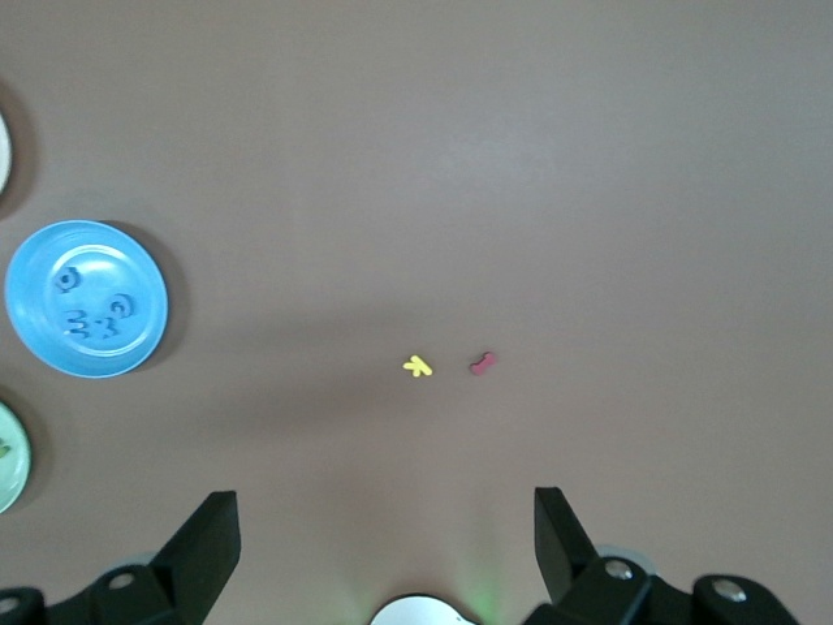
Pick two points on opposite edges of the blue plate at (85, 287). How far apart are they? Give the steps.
Physical span ≈ 19.6 cm
Edges: (86, 222), (86, 376)
Span in pixels = 376 − 222 = 154 px
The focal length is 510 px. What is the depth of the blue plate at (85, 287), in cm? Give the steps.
Distance from the camera = focal length × physical span / span in pixels = 510 × 19.6 / 154 = 64.9 cm
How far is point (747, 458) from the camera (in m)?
0.69
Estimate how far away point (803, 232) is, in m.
0.63
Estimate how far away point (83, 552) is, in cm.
71.0
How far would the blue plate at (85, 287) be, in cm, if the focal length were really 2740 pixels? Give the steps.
Distance from the camera = focal length × physical span / span in pixels = 2740 × 19.6 / 154 = 348.7 cm
